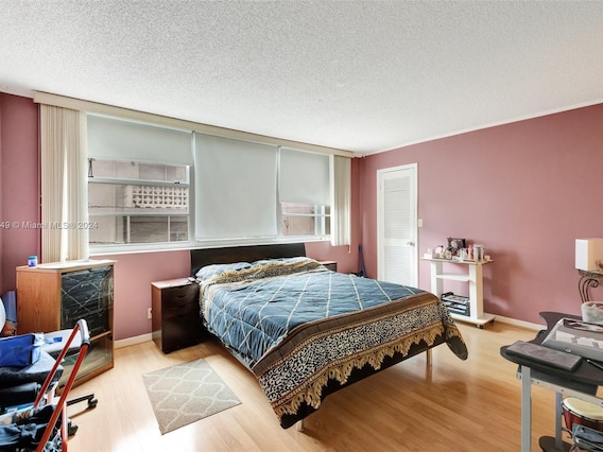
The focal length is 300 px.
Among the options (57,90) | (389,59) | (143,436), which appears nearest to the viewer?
(143,436)

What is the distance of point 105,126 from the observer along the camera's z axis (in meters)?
3.13

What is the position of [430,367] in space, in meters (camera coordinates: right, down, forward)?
(1.16, 1.28, 2.68)

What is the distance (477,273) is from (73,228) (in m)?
4.49

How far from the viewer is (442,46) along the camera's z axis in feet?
6.74

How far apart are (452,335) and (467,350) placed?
389 mm

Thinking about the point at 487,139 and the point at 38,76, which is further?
the point at 487,139

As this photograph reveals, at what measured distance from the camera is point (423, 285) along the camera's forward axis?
4650 mm

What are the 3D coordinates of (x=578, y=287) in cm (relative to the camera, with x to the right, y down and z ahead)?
(300, 66, 322)

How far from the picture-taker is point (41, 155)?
275 centimetres

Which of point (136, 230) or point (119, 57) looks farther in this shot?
point (136, 230)

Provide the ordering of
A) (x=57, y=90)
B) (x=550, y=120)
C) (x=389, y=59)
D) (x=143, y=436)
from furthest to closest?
(x=550, y=120) → (x=57, y=90) → (x=389, y=59) → (x=143, y=436)

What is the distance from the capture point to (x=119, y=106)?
3089mm

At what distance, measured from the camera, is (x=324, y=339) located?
78.0 inches

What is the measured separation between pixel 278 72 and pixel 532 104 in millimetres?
2751

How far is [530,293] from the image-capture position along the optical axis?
141 inches

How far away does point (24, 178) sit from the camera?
2.76 metres

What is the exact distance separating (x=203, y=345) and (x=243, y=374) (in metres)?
0.81

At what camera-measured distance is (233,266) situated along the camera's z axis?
11.5 ft

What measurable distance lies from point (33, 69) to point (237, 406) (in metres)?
3.04

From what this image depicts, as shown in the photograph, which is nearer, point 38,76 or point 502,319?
point 38,76

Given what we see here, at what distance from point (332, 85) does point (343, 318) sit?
78.5 inches

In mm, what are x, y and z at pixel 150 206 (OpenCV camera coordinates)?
(-1782, -231, 3491)
